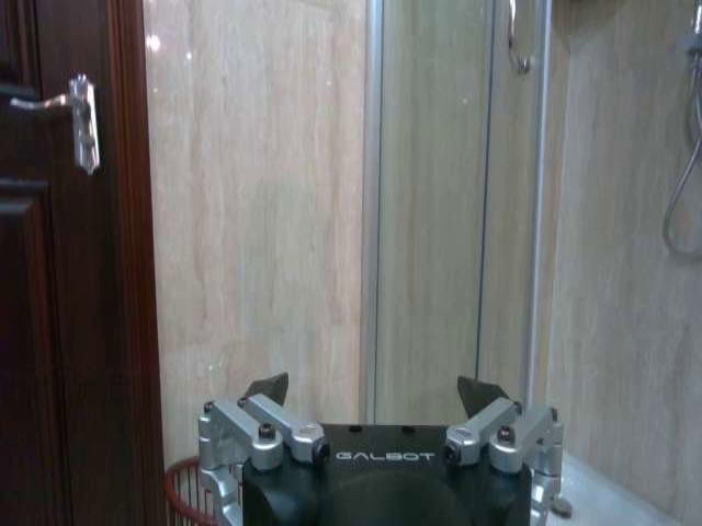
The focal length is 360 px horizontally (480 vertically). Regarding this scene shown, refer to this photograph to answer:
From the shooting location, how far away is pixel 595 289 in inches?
48.72

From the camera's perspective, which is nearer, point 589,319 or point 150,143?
point 150,143

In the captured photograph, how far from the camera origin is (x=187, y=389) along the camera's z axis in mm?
800

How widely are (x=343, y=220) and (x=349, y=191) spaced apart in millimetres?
59

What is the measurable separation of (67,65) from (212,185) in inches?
13.03

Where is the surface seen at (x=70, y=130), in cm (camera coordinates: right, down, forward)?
(-59.0, -21.0, 74.0)

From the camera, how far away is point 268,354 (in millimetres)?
873

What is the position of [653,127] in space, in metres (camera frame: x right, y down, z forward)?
(0.918, -0.317, 1.091)

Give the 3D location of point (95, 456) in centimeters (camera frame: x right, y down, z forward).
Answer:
(-59.7, 33.2, 82.0)

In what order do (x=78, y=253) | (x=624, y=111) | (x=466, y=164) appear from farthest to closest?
(x=624, y=111) > (x=78, y=253) > (x=466, y=164)

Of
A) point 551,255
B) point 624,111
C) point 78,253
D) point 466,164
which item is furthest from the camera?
point 551,255

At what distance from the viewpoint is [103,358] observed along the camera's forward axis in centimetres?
80.5

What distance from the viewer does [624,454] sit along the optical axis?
116.8cm

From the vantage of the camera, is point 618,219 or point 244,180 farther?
point 618,219

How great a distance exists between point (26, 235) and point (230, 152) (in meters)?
0.425

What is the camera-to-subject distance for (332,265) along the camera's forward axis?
0.927 m

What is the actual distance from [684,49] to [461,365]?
39.94 inches

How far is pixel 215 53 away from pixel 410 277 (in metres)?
0.565

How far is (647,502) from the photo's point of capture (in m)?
1.118

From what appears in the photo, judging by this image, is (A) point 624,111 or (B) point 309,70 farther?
(A) point 624,111

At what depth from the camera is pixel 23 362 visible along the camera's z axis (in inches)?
29.39

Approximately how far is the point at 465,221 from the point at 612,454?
3.295 feet

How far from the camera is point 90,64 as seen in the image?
74.4 cm
